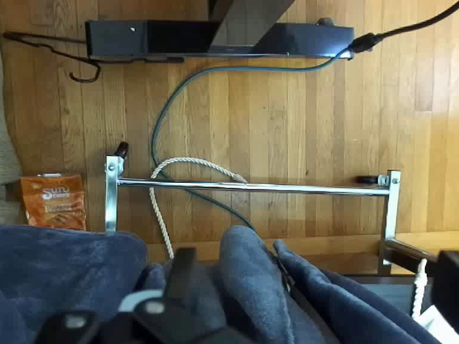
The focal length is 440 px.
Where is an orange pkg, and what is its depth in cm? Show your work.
Location: (51, 190)
Edge pixels: (24, 203), (84, 201)
Size in pixels = √((84 - 24)² + (203 - 201)²) = 60 px
True size ≈ 13.9 cm
Depth = focal length × true size / size in pixels = 440 × 13.9 / 60 = 101.9 cm
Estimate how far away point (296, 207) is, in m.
1.206
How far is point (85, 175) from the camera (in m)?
1.096
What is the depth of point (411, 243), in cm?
128.9
